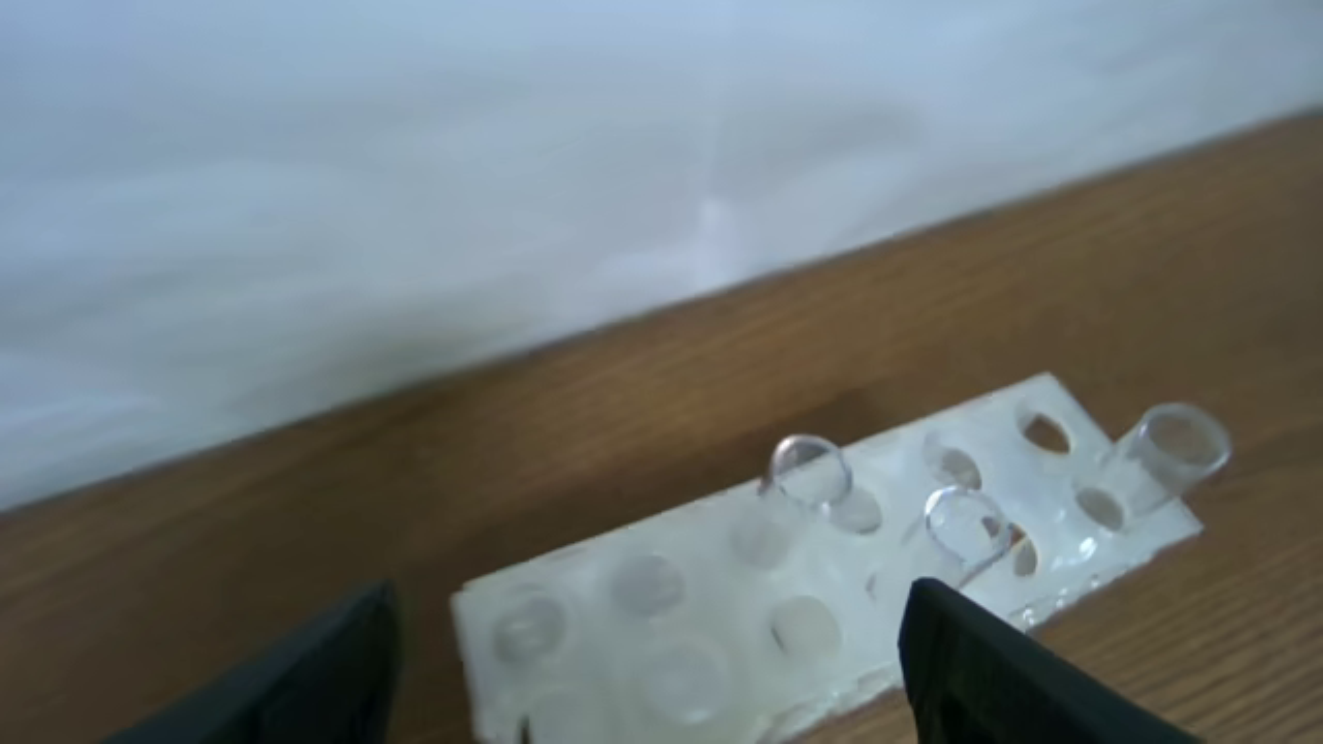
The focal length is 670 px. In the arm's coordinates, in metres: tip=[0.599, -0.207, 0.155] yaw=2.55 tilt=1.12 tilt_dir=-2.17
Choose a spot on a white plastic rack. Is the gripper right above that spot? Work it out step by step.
White plastic rack: pixel (829, 610)
Spot straight below the gripper: (656, 714)
Offset right in the picture ≈ 0.040 m
Offset up in the picture ≈ 0.025 m
Picture right, in the arm's axes = (cos(yaw), sin(yaw)) = (cos(2.55), sin(2.55)) = (-0.830, 0.558)
Picture up, in the arm's axes = (-sin(yaw), cos(yaw)) = (-0.558, -0.830)
Move = offset right × picture right + offset up × picture up = 0.040 × (-0.830, 0.558) + 0.025 × (-0.558, -0.830) = (-0.047, 0.002) m
Target = tip + move = (0.599, -0.207) + (-0.047, 0.002) = (0.552, -0.205) m
Length of the move = √((-0.047)² + 0.002²) = 0.047 m
Lined up (within 0.02 m)? 0.047 ≥ 0.02, so no
